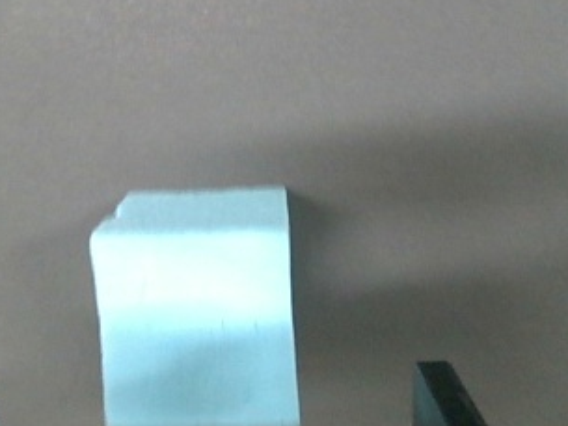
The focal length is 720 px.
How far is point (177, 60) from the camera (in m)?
0.259
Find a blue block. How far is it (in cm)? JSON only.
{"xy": [190, 265], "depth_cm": 20.3}
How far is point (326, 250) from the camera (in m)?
0.265
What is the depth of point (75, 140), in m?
0.264
